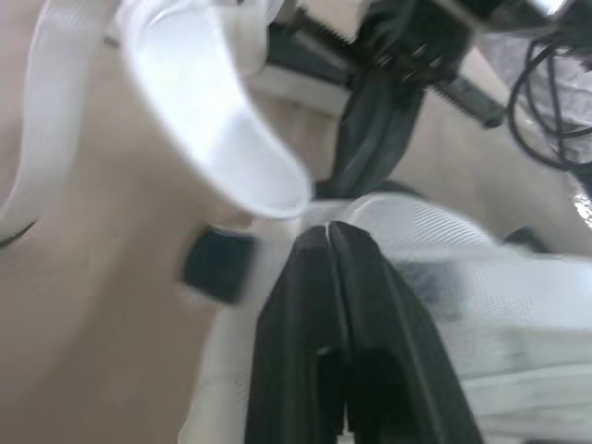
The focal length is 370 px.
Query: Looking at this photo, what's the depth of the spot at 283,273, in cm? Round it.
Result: Approx. 7 centimetres
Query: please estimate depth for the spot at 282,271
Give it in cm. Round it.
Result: Approx. 7 centimetres
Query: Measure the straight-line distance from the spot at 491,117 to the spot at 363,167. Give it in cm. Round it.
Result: Approx. 7 centimetres
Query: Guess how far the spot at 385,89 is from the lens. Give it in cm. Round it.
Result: Approx. 18 centimetres
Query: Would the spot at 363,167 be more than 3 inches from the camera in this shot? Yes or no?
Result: Yes
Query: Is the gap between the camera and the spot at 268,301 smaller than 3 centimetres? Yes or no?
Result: No
